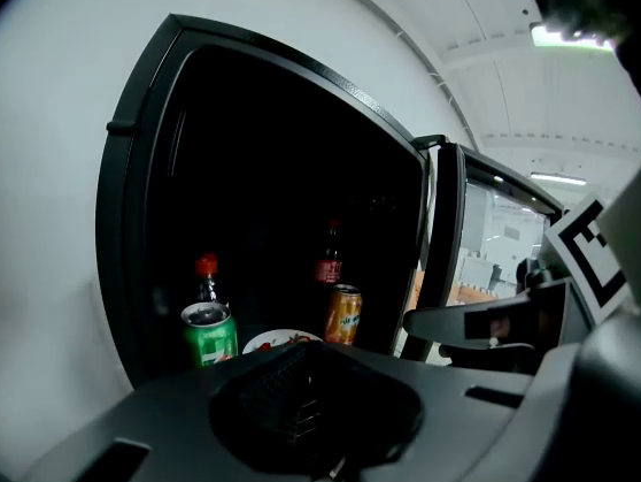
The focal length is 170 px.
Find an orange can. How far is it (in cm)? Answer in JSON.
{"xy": [345, 305], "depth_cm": 28.6}
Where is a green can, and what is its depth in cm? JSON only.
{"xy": [209, 329], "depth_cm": 14.8}
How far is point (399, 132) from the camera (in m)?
0.19
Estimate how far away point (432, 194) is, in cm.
24.6
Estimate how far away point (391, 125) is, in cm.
17.5
